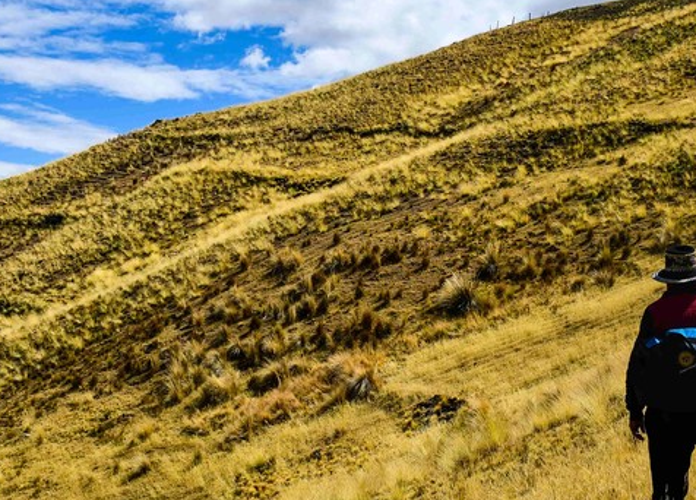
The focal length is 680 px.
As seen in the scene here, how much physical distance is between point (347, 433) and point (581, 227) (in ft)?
34.0

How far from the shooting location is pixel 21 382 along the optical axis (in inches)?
892

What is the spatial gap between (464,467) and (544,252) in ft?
34.7

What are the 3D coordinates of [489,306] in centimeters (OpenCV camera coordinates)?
(376, 146, 1805)

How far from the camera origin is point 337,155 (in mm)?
41295

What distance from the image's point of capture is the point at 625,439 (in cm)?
877

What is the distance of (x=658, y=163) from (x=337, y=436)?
15261mm

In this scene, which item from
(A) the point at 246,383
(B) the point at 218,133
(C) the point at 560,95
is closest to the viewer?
(A) the point at 246,383

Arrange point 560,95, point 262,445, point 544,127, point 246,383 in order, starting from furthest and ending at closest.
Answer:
point 560,95, point 544,127, point 246,383, point 262,445

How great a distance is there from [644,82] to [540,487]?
106 feet

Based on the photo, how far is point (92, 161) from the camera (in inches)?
1924

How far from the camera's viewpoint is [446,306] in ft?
61.5

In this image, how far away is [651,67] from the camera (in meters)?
37.2

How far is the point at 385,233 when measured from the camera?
24.9m

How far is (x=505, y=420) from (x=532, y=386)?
1.51 meters

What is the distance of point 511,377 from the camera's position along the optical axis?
13.7 metres

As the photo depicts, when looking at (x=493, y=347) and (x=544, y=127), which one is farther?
(x=544, y=127)

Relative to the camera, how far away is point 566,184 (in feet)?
77.4

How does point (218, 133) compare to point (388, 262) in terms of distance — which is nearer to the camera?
point (388, 262)

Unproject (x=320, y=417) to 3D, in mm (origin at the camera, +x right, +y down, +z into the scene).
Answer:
(-561, 3575, 15027)

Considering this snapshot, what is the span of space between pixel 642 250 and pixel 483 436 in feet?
30.6

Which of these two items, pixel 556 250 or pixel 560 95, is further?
pixel 560 95

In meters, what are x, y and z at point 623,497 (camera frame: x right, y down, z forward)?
(2.75, 2.45, 6.87)
